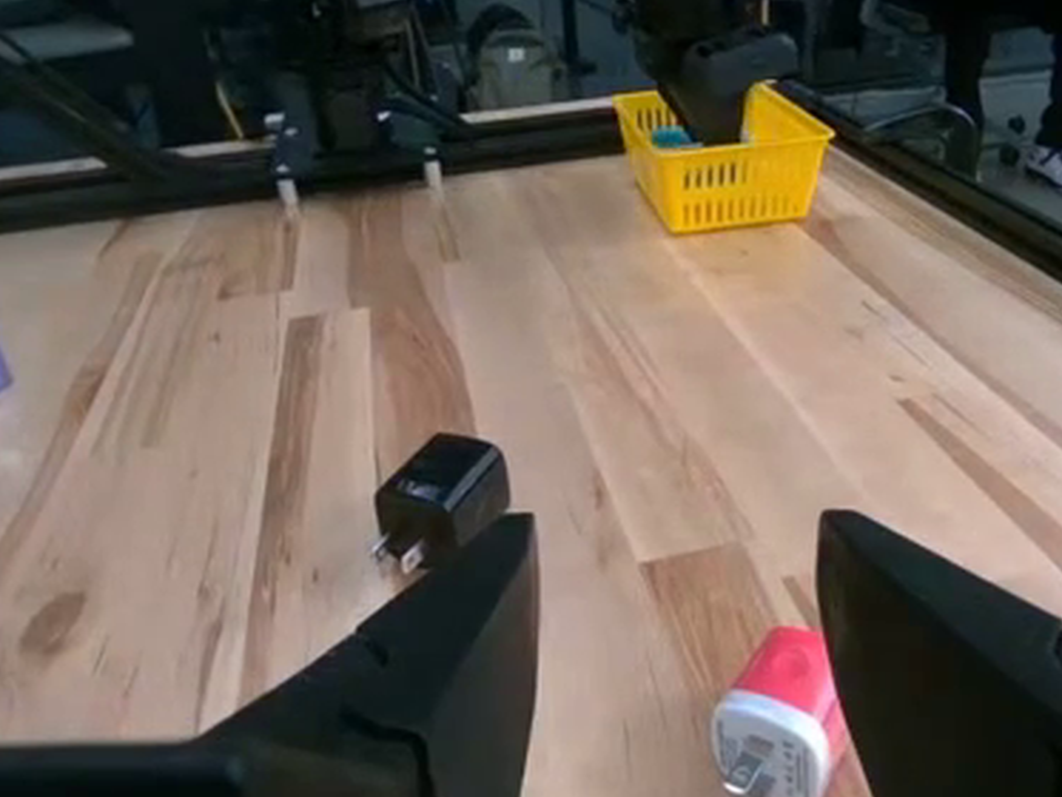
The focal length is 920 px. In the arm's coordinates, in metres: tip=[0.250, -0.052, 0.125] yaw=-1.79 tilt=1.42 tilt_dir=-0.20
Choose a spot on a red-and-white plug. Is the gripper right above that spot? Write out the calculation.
Red-and-white plug: pixel (775, 727)
Going straight down, the gripper lands: below the image
Gap right in the image ≈ 0.023 m
Gap up in the image ≈ 0.068 m
Image right, in the arm's axes = (cos(yaw), sin(yaw)) = (cos(-1.79), sin(-1.79)) = (-0.217, -0.976)
Image up, in the arm's axes = (-sin(yaw), cos(yaw)) = (0.976, -0.217)
Move = gap right × image right + gap up × image up = 0.023 × (-0.217, -0.976) + 0.068 × (0.976, -0.217) = (0.061, -0.037) m
New position = tip + move = (0.250, -0.052) + (0.061, -0.037) = (0.311, -0.089) m
Length of the move = √(0.061² + (-0.037)²) = 0.071 m
Lined up (within 0.02 m)? 0.071 ≥ 0.02, so no
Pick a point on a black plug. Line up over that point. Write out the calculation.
Black plug: pixel (439, 499)
Going straight down, the gripper lands: below the image
Gap right in the image ≈ -0.075 m
Gap up in the image ≈ 0.166 m
Image right, in the arm's axes = (cos(yaw), sin(yaw)) = (cos(-1.79), sin(-1.79)) = (-0.217, -0.976)
Image up, in the arm's axes = (-sin(yaw), cos(yaw)) = (0.976, -0.217)
Move = gap right × image right + gap up × image up = -0.075 × (-0.217, -0.976) + 0.166 × (0.976, -0.217) = (0.178, 0.037) m
New position = tip + move = (0.250, -0.052) + (0.178, 0.037) = (0.428, -0.015) m
Length of the move = √(0.178² + 0.037²) = 0.182 m
Lined up before the move (within 0.02 m)? 0.182 ≥ 0.02, so no
